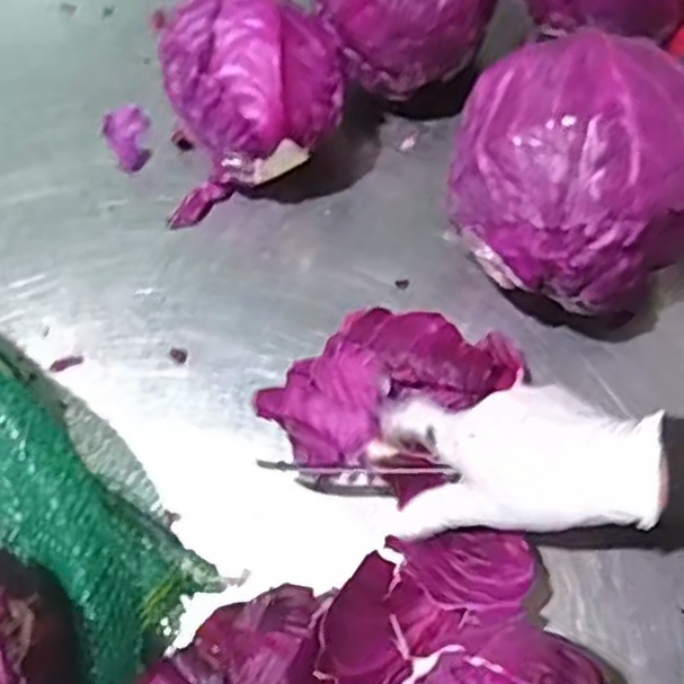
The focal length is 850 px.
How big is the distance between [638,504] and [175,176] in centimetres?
36.6

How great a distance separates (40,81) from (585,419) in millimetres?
439

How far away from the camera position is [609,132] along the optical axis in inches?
16.77

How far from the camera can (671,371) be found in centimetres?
51.3

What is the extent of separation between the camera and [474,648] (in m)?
0.354

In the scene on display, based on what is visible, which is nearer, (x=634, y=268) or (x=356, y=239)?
(x=634, y=268)

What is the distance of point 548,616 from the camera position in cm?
45.6

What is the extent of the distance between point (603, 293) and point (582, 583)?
162mm

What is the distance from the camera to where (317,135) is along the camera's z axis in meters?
0.525

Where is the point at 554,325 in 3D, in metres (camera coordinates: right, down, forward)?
(0.133, -0.008, 0.531)

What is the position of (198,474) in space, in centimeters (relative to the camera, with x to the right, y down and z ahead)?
(-8.4, 8.0, 49.8)

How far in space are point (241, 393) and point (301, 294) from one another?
3.02 inches

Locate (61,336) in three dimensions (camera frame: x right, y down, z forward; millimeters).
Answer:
(-173, 0, 543)

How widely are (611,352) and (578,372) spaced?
26mm

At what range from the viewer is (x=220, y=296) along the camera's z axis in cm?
55.4

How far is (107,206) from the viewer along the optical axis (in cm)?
58.3

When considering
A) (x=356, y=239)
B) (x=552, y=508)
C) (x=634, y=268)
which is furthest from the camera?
(x=356, y=239)

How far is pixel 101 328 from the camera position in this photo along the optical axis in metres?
0.544

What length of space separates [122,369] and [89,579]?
0.153 metres

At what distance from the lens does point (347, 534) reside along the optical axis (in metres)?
0.482

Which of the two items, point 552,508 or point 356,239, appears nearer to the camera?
point 552,508

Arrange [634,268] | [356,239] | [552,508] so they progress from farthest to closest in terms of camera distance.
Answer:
[356,239], [634,268], [552,508]

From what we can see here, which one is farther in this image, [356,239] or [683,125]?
[356,239]
